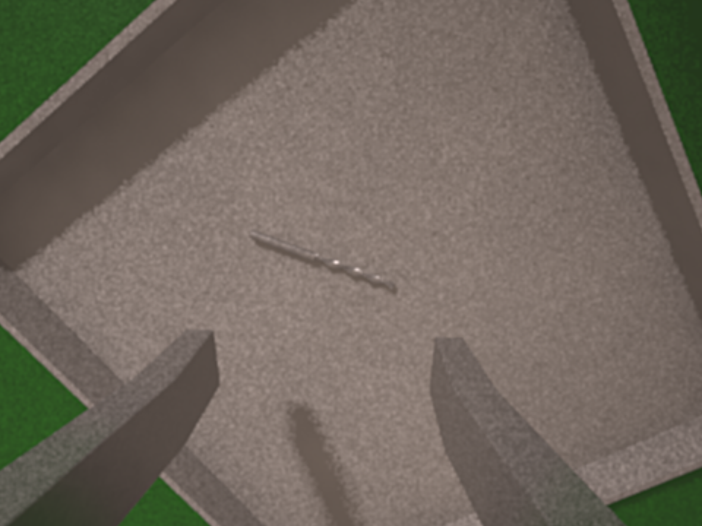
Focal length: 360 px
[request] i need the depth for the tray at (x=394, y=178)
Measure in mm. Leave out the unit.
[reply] 131
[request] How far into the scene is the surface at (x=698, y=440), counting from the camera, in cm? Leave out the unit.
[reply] 14.8
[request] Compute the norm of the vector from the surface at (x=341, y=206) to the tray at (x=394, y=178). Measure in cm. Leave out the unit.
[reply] 2.2
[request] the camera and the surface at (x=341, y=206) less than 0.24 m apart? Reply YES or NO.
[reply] YES
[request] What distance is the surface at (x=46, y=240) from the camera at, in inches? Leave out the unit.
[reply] 5.6
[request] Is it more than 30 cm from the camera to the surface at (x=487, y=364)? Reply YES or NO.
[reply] NO
